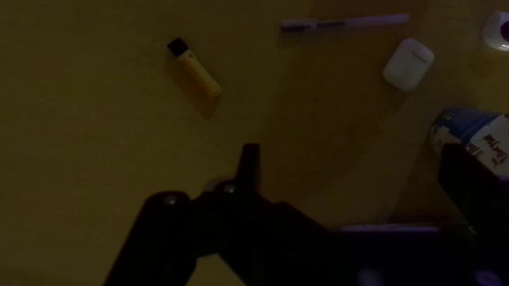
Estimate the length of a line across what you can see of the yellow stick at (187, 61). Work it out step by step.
True span ≈ 6.8 cm
Edges: (171, 41), (216, 96)
Span in the image = √((216 - 171)² + (96 - 41)²) = 71 px
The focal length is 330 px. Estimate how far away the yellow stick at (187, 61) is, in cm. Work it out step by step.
Depth = focal length · true span / span in the image = 330 · 6.8 / 71 = 31.6 cm
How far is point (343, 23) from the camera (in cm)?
35.4
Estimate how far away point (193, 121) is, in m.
0.36
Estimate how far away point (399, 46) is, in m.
0.36
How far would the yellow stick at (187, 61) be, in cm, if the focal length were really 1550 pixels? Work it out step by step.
Depth = focal length · true span / span in the image = 1550 · 6.8 / 71 = 148.5 cm
